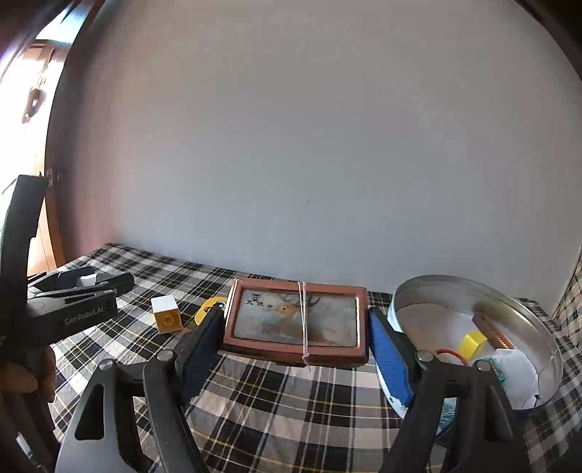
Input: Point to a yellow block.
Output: (471,344)
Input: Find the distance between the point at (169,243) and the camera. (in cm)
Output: ~42.7 cm
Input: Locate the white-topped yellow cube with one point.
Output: (166,315)
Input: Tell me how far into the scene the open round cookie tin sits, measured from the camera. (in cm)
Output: ~26.6 cm
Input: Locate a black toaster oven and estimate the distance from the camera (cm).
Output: not visible
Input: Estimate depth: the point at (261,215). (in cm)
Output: ~36.9 cm
